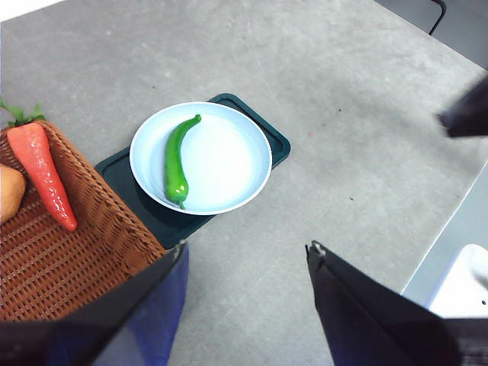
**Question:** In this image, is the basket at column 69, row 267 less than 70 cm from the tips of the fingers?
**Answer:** yep

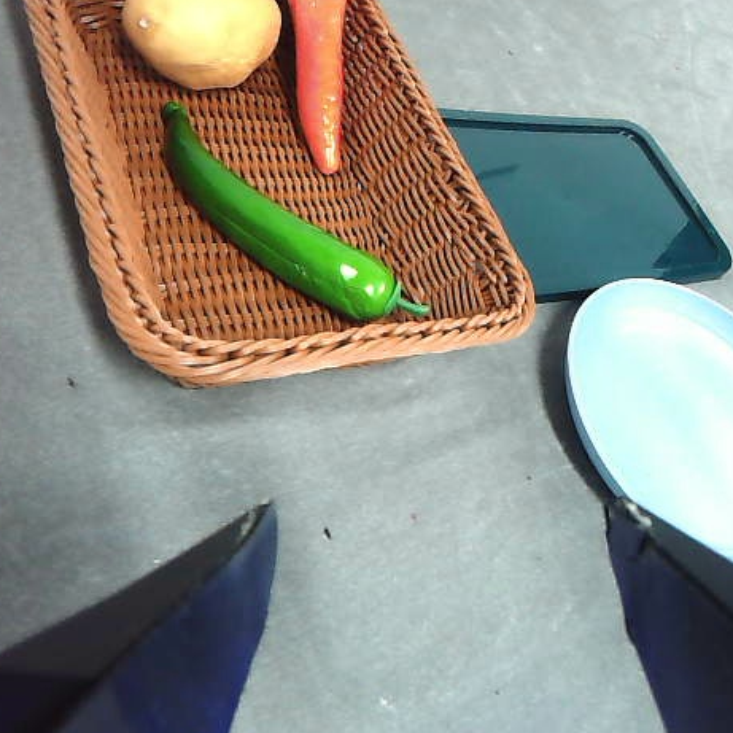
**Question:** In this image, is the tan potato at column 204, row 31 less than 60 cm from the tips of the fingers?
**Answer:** yep

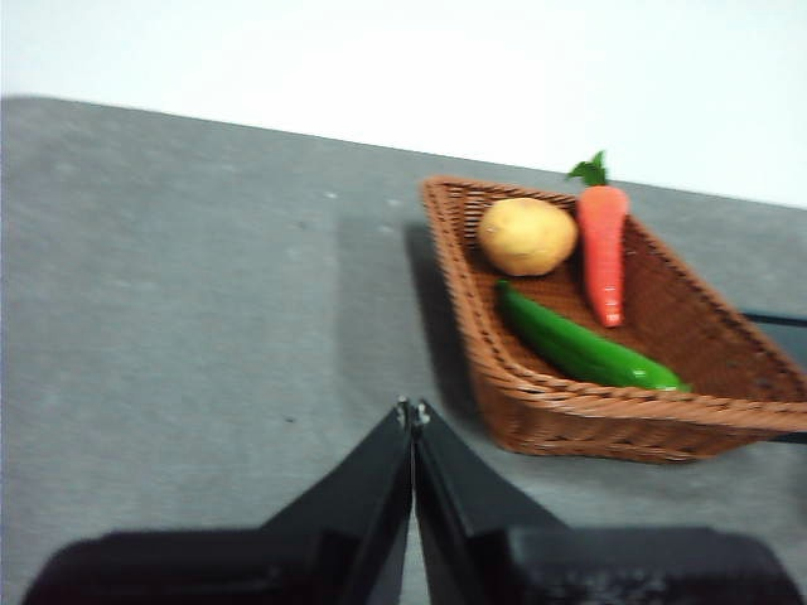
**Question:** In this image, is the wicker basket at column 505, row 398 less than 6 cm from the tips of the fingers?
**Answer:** nope

